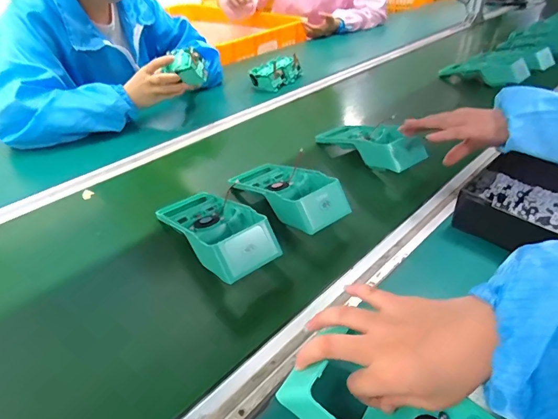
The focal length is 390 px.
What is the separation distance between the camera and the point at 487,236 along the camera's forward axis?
475 millimetres

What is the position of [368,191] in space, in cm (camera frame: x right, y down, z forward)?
(13.2, -2.6, 58.2)

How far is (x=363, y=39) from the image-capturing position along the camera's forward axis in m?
1.367

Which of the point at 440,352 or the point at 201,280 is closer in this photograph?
the point at 440,352

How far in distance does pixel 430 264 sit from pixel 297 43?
103.8 cm

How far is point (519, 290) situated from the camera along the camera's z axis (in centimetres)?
23.4

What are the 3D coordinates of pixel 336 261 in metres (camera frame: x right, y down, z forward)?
(0.070, 0.063, 0.478)

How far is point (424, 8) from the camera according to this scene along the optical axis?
163.4 centimetres

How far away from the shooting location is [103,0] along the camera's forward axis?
2.703ft

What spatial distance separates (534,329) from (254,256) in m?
0.277

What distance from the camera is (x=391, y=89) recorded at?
1.130 meters

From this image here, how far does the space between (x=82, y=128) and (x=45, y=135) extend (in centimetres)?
6.5

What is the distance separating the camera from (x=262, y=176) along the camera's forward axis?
60.8 centimetres

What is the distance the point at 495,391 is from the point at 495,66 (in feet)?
2.791

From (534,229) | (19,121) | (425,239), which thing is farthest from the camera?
(19,121)

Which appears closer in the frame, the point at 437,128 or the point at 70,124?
the point at 437,128

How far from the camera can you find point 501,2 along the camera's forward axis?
63.53 inches

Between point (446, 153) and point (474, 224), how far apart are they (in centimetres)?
16.5

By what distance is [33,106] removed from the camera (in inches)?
27.14

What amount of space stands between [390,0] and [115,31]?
1.506 metres

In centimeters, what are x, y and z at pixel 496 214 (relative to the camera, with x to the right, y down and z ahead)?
(25.1, 0.6, 45.3)

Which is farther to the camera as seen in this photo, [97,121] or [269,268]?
[97,121]

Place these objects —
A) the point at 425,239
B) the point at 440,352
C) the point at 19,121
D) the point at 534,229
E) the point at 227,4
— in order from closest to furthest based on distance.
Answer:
the point at 440,352 → the point at 534,229 → the point at 425,239 → the point at 19,121 → the point at 227,4
